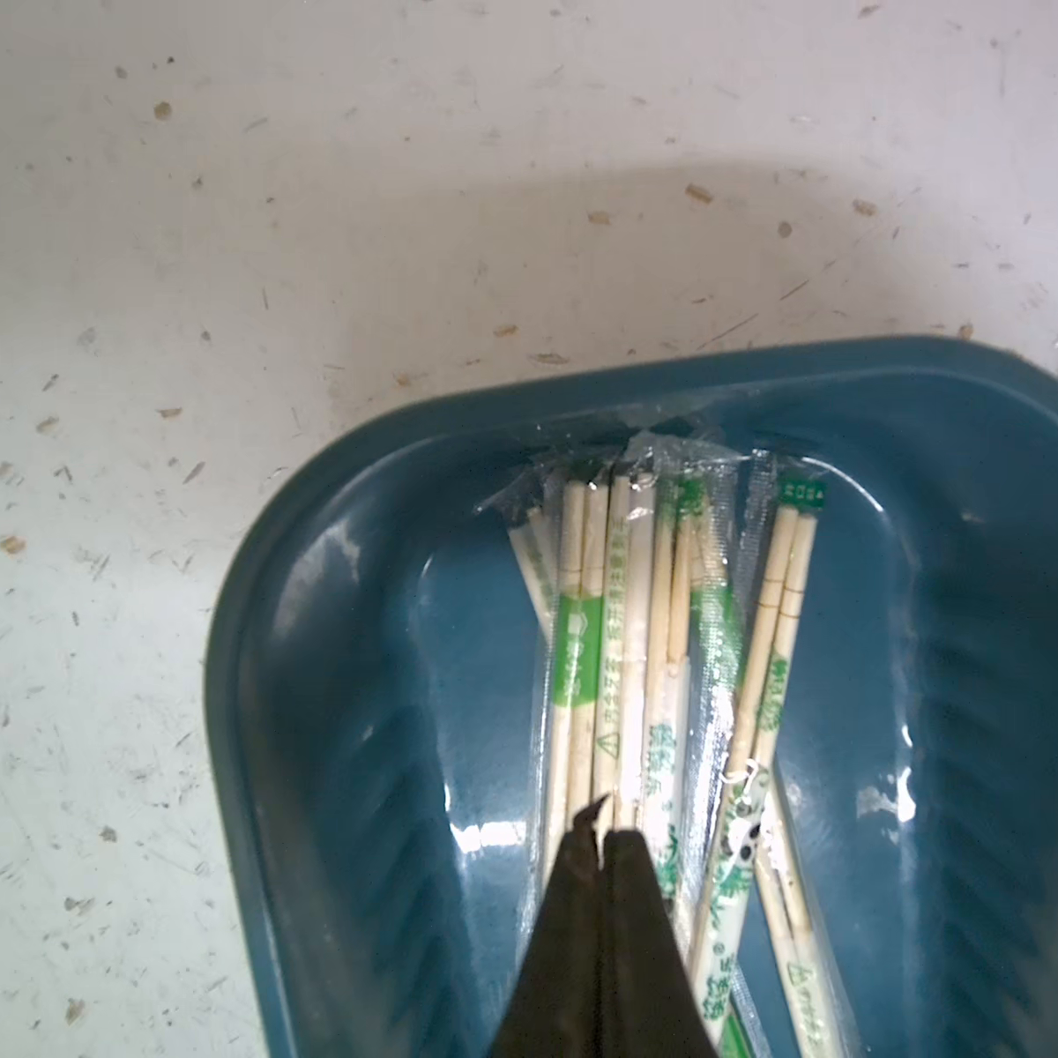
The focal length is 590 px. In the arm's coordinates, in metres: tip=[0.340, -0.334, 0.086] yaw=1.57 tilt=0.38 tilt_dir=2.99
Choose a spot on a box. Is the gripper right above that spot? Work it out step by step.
Box: at (328, 659)
Where the gripper would land: (592, 729)
Gap right in the image ≈ -0.054 m
Gap up in the image ≈ 0.022 m
Image right, in the arm's axes = (cos(yaw), sin(yaw)) = (cos(1.57), sin(1.57)) = (0.001, 1.000)
Image up, in the arm's axes = (-sin(yaw), cos(yaw)) = (-1.000, 0.001)
Move = gap right × image right + gap up × image up = -0.054 × (0.001, 1.000) + 0.022 × (-1.000, 0.001) = (-0.022, -0.054) m
New position = tip + move = (0.340, -0.334) + (-0.022, -0.054) = (0.318, -0.388) m
Length of the move = √((-0.022)² + (-0.054)²) = 0.058 m
Lined up (within 0.02 m)? 0.058 ≥ 0.02, so no
